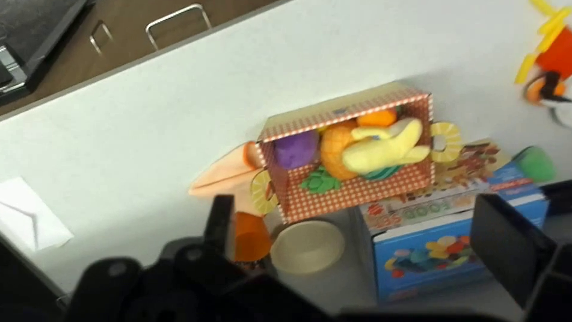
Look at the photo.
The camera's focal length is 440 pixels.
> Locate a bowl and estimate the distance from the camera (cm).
(x=308, y=245), 96 cm
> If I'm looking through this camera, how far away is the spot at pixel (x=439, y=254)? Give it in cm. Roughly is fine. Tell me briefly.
The depth of the spot at pixel (x=439, y=254) is 77 cm.
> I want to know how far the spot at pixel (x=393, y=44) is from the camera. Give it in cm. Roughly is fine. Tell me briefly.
Looking through the camera, the spot at pixel (x=393, y=44) is about 71 cm away.
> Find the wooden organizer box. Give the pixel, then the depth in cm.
There isn't a wooden organizer box in this view.
